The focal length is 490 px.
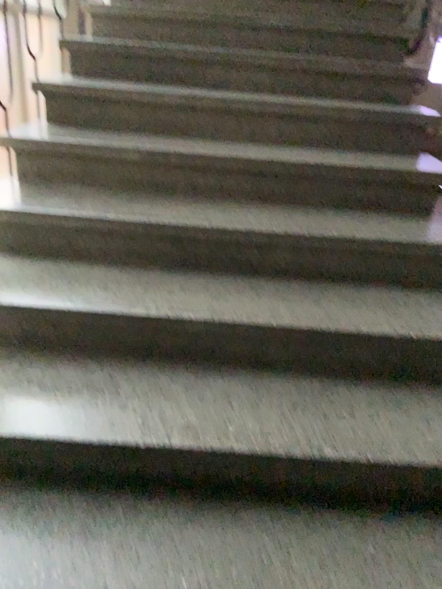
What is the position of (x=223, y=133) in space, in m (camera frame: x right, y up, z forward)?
(0.01, 0.62, 1.96)

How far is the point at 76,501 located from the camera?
112cm

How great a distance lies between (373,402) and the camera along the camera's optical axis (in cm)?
128

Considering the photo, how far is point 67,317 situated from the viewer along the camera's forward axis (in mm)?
1363

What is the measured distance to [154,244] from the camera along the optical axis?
1585 mm

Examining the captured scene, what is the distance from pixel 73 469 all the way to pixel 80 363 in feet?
0.92

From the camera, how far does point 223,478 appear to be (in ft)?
3.83

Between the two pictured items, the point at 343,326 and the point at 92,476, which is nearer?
the point at 92,476

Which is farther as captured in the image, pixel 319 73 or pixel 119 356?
pixel 319 73

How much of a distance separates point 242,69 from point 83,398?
5.44 ft

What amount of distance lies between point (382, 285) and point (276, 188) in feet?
1.69

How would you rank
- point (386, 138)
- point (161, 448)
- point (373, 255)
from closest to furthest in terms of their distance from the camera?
1. point (161, 448)
2. point (373, 255)
3. point (386, 138)

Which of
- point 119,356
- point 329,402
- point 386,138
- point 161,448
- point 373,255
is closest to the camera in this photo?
point 161,448

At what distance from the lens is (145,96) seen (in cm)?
198

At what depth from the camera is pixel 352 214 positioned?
69.5 inches

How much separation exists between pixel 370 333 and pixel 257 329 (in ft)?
0.99

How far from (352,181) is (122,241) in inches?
33.3

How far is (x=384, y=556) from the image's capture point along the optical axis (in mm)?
1056

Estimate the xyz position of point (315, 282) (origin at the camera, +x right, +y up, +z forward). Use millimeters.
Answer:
(301, 16, 1554)

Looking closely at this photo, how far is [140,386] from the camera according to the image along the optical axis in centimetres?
126

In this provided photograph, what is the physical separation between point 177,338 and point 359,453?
56 centimetres

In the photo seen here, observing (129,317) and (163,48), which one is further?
(163,48)

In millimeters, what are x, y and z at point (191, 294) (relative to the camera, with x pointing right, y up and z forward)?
(-84, -19, 1416)
